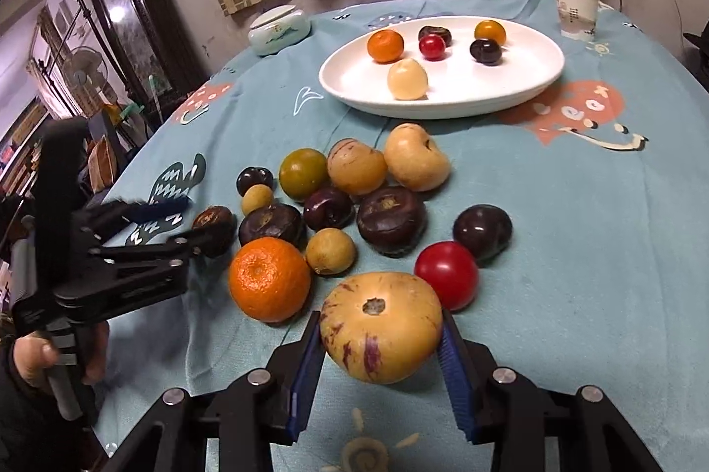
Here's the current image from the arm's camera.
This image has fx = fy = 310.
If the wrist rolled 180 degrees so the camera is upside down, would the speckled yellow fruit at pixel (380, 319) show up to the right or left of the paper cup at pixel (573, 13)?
Right.
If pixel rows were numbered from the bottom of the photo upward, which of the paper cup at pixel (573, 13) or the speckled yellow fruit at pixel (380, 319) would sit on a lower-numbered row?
The speckled yellow fruit.
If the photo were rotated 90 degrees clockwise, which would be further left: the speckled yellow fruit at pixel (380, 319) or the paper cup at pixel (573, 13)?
The speckled yellow fruit.
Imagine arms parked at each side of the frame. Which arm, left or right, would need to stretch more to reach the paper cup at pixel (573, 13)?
Left.
